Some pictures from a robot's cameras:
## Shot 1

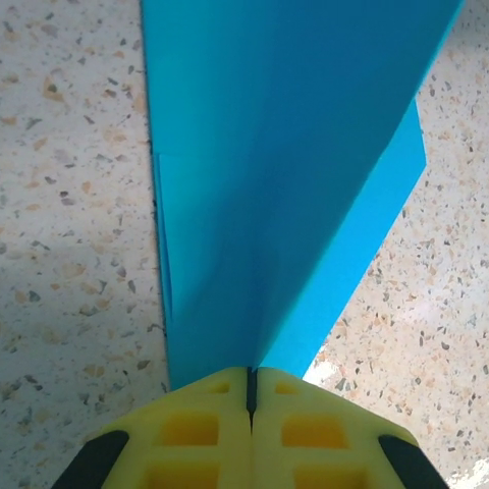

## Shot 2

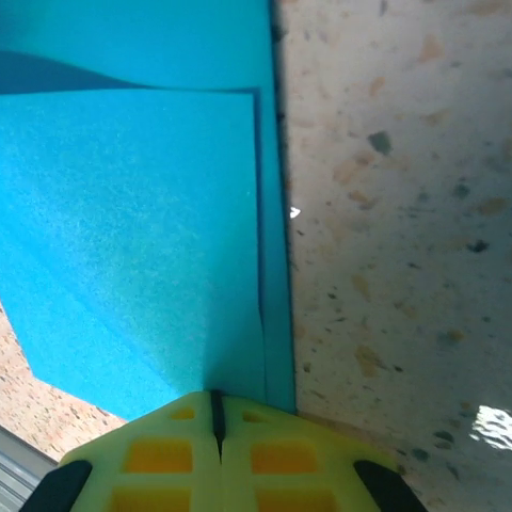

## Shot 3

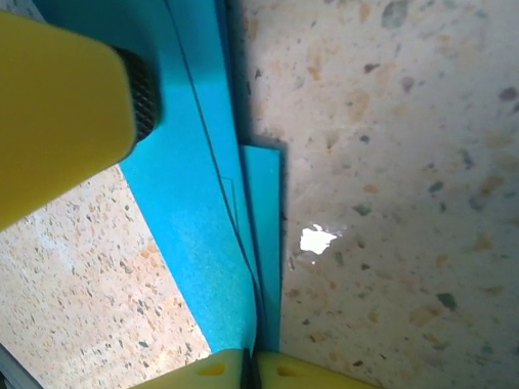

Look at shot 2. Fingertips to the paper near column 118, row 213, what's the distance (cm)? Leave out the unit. 5.0
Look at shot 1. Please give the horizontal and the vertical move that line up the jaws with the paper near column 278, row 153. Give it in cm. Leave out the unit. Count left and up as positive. (-0.7, 4.4)
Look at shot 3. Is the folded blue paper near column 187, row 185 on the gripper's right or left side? left
